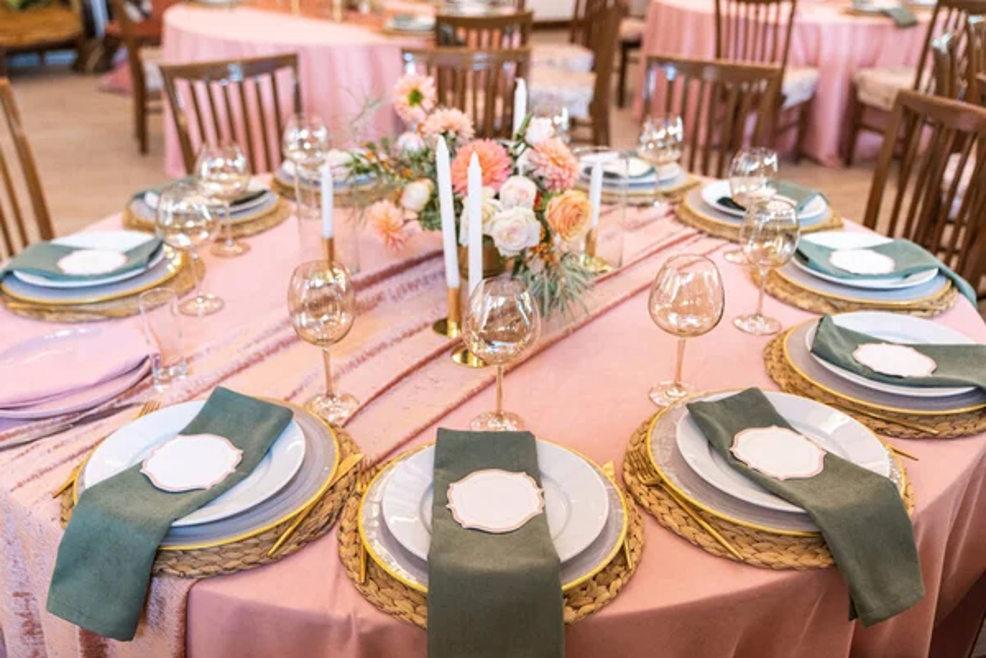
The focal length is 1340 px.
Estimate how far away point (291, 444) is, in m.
1.701
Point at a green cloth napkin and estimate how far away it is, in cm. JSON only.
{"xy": [143, 520], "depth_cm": 154.1}
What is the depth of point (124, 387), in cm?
186.1
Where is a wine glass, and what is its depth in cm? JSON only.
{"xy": [324, 324], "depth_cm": 180.5}
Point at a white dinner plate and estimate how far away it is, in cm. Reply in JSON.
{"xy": [170, 426], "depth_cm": 172.9}
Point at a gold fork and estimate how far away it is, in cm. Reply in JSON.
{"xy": [677, 499], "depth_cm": 163.4}
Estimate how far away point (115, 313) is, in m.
2.085
